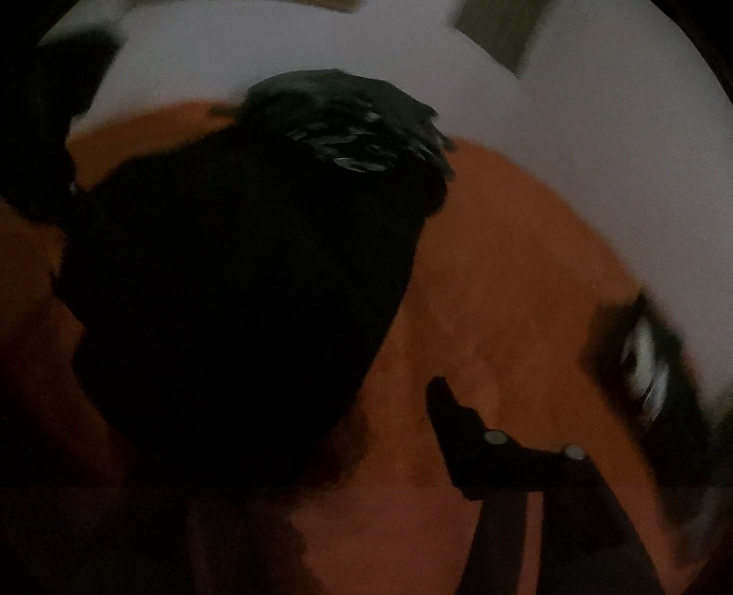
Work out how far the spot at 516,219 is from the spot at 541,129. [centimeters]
88.6 centimeters.
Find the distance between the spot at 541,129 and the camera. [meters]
0.836 meters.
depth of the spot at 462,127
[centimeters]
84.6 centimeters.
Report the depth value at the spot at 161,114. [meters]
0.373 meters.
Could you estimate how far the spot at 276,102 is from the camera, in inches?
15.5 inches.
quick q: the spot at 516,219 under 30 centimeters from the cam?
No.
